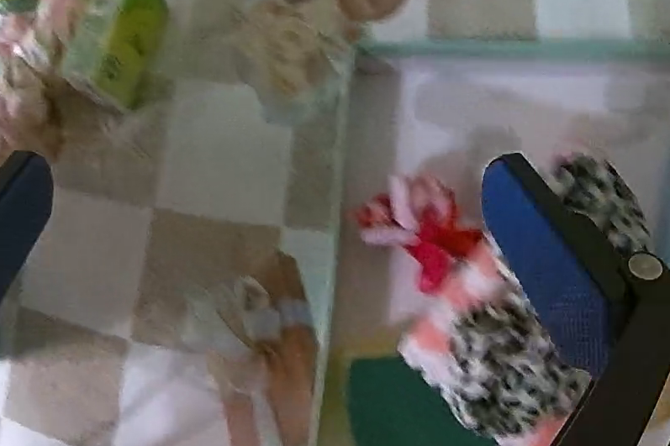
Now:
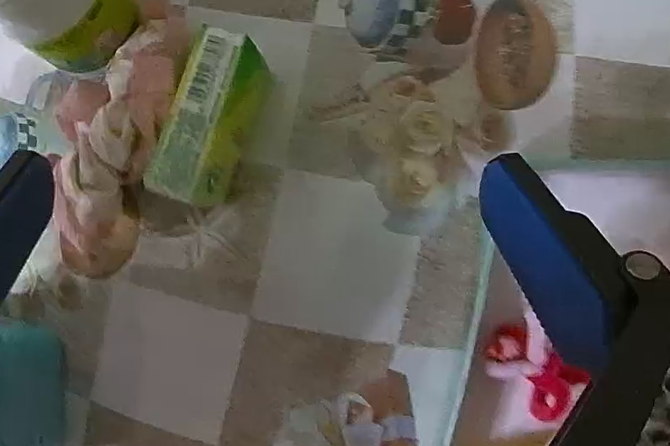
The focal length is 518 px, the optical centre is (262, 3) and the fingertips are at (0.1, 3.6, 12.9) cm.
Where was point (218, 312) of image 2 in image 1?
[127, 207]
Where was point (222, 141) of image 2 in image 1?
[121, 38]
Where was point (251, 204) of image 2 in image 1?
[152, 110]
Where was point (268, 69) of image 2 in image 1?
[166, 3]
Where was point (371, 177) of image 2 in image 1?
[250, 81]
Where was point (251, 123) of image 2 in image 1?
[151, 43]
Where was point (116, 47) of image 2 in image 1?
out of view
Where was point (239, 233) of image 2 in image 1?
[142, 136]
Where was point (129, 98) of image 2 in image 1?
[52, 16]
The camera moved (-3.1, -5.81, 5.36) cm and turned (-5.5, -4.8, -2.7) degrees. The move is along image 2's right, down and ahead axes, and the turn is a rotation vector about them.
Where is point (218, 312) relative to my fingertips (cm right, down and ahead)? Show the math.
Match in image 1: (127, 207)
Lens distortion: too large to triangulate
Depth ~ 18.9 cm
Right of the camera ~ -1.8 cm
Down from the camera ~ 13.0 cm
From the fingertips = (right, down, depth) - fingertips = (-1.8, 13.0, 18.9) - (0.1, 3.6, 12.9) = (-1.9, 9.4, 6.0) cm
Would closing now pinch that exact spot? no
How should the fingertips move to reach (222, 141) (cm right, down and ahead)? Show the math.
Match in image 1: (121, 38)
Lens distortion: small
With the camera's turn undone = (121, 38) rotated by (5.5, 4.8, 2.7) degrees = (167, -18)
Shift in y = -18 - 141 = -159 px
Pixels from centre = -18 - 3 = -21 px
Depth = (focal length * move down - pixels from centre * move ahead) / shift = (518 * (-5.81) - (-21) * 5.36) / (-159) = (-3009.58 - (-112.56)) / (-159) = -2897.02 / (-159) = 18.2 cm
Right of the camera ~ -1.5 cm
Down from the camera ~ 5.0 cm
From the fingertips = (right, down, depth) - fingertips = (-1.5, 5.0, 18.2) - (0.1, 3.6, 12.9) = (-1.6, 1.4, 5.3) cm
Would closing now pinch that exact spot? no
